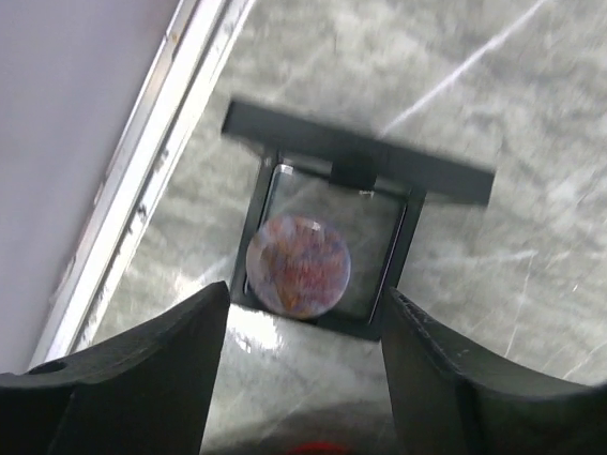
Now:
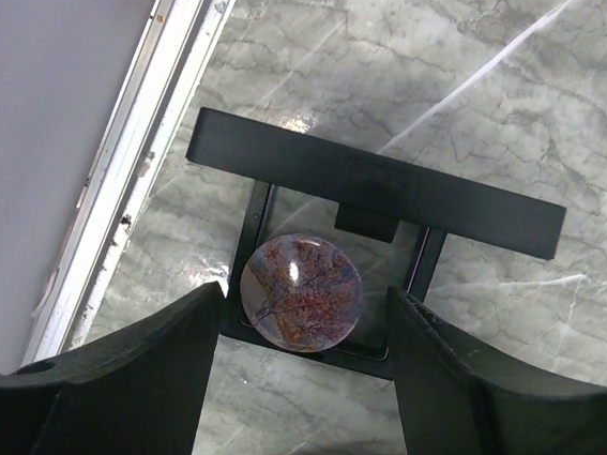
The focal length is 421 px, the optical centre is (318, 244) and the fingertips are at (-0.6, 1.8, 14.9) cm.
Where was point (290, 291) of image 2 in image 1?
[288, 262]
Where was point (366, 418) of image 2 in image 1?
[354, 380]
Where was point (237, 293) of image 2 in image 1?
[243, 266]
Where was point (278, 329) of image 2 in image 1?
[278, 296]
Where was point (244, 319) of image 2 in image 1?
[249, 288]
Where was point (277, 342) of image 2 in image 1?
[277, 308]
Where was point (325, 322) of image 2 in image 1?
[318, 289]
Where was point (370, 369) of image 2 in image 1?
[357, 333]
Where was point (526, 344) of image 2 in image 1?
[489, 312]
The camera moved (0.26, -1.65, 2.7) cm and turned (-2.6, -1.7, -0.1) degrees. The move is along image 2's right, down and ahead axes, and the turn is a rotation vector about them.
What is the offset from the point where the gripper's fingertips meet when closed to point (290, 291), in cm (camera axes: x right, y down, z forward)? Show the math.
Match in image 1: (288, 262)
Lens distortion: small
Corrected for the turn = (288, 262) rotated by (2.6, 1.7, 0.1) degrees = (301, 243)
Disparity in y = 243 - 291 = -48 px
Pixels from centre = 243 - 244 = -1 px
Depth = (focal length · move down - pixels from centre · move ahead) / disparity = (421 · (-1.65) - (-1) · 2.7) / (-48) = (-694.65 - (-2.7)) / (-48) = -691.95 / (-48) = 14.4 cm
Right of the camera = (x - centre x) · depth / focal length = (290 - 318) · 14.4 / 421 = -1.0 cm
Down from the camera = (y - centre y) · depth / focal length = (291 - 244) · 14.4 / 421 = 1.6 cm
From the fingertips = (right, down, depth) - fingertips = (-1.0, 1.6, 14.4) - (-0.6, 1.8, 14.9) = (-0.4, -0.2, -0.5) cm
If I closed now, would that point be between the fingertips? yes
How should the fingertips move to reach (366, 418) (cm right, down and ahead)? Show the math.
Match in image 1: (354, 380)
Lens distortion: small
Corrected for the turn = (354, 380) rotated by (2.6, 1.7, 0.1) degrees = (366, 360)
Disparity in y = 360 - 418 = -58 px
Pixels from centre = 360 - 244 = 116 px
Depth = (focal length · move down - pixels from centre · move ahead) / disparity = (421 · (-1.65) - 116 · 2.7) / (-58) = (-694.65 - 313.2) / (-58) = -1007.85 / (-58) = 17.4 cm
Right of the camera = (x - centre x) · depth / focal length = (366 - 318) · 17.4 / 421 = 2.0 cm
Down from the camera = (y - centre y) · depth / focal length = (418 - 244) · 17.4 / 421 = 7.2 cm
From the fingertips = (right, down, depth) - fingertips = (2.0, 7.2, 17.4) - (-0.6, 1.8, 14.9) = (2.6, 5.4, 2.5) cm
If I closed now, would that point be between the fingertips? no
